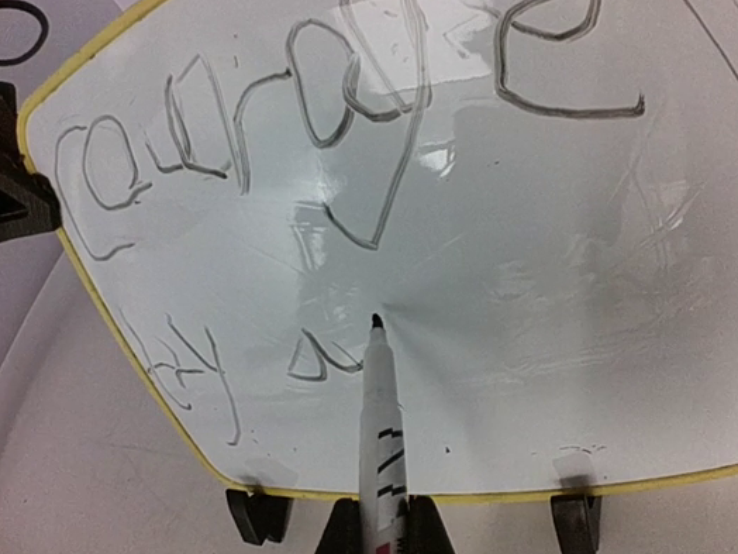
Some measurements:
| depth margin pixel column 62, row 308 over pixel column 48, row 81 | 36 centimetres |
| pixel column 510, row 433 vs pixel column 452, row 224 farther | pixel column 510, row 433 |
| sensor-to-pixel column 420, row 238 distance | 13 centimetres |
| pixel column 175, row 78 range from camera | 13 centimetres |
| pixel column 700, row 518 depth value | 15 centimetres |
